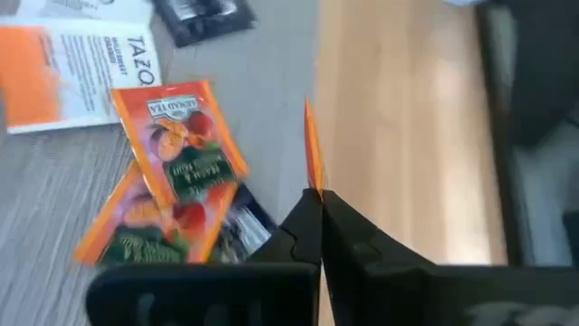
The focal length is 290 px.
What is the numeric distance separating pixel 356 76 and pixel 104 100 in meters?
0.219

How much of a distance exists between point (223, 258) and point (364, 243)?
134 mm

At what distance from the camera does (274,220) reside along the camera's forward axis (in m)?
0.210

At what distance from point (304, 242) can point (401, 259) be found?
2.1cm

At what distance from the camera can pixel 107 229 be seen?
0.524ft

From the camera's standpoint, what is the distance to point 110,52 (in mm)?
179

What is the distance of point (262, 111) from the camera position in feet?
0.754

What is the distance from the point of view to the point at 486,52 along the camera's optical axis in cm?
41.6

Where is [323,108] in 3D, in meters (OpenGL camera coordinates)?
(0.031, 0.048, -0.260)

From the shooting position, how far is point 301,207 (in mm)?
91

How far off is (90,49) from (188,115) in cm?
6.7

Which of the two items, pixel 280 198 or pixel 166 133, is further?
pixel 280 198

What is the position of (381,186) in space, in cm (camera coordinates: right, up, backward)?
(8.6, -2.1, -26.9)

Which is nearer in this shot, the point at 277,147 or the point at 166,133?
the point at 166,133

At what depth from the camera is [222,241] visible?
0.184 meters

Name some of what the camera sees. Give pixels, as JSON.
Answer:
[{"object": "thin orange sachet", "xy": [312, 154]}]

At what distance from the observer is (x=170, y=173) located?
178mm
